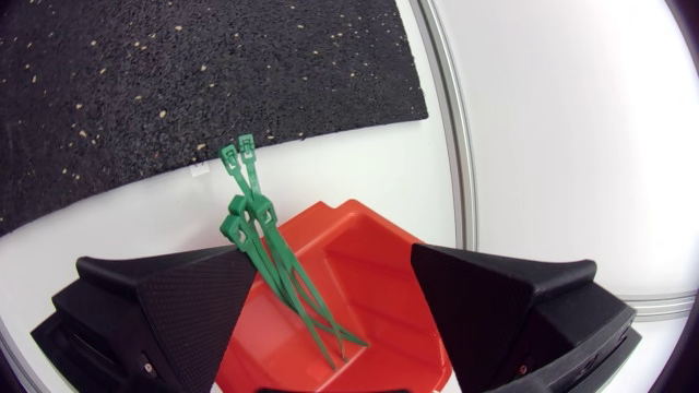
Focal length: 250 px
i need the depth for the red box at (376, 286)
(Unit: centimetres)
~19.9 cm

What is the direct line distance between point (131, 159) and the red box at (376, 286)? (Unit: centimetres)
~21.3 cm

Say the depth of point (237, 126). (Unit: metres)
~0.172 m

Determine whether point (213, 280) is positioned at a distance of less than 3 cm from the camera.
no

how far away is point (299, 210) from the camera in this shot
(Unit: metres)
~0.224 m

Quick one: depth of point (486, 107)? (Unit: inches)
~15.0 in

